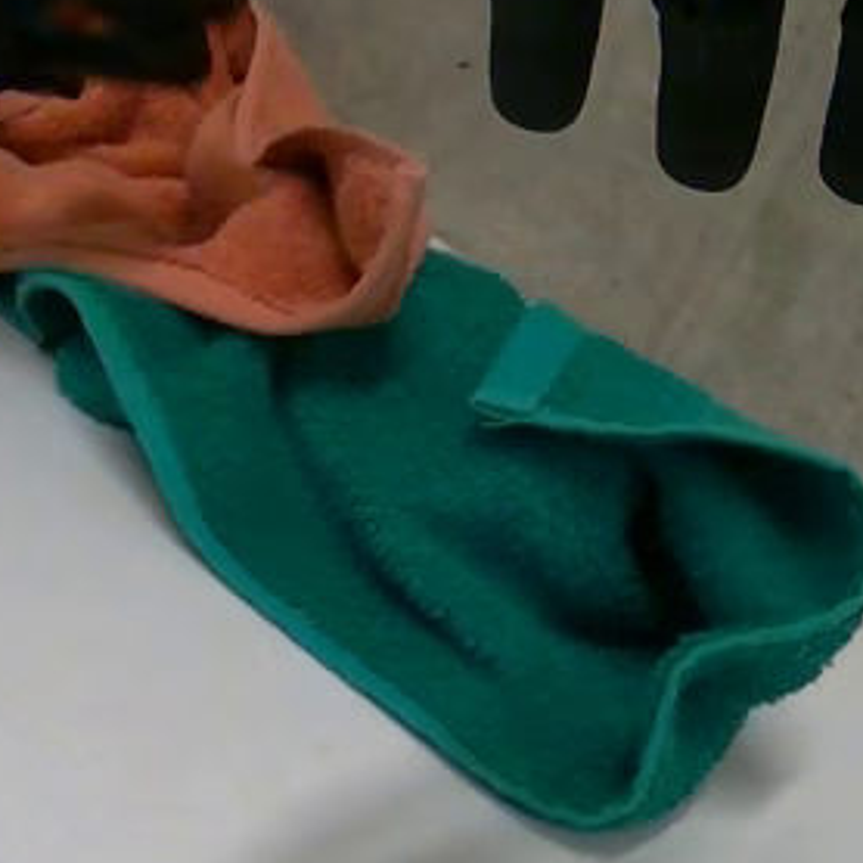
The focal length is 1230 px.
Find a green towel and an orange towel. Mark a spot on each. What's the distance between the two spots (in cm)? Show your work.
Green towel: at (510, 526), depth: about 35.7 cm
Orange towel: at (296, 215), depth: about 38.9 cm
Offset across the image: about 12.2 cm
Depth offset = 38.9 - 35.7 = 3.2 cm
Straight-line distance = sqrt(offset across the image^2 + depth offset^2) = sqrt(12.2^2 + 3.2^2) = 12.6 cm
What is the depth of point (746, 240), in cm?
68.3
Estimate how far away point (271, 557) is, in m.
0.339
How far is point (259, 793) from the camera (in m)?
0.271
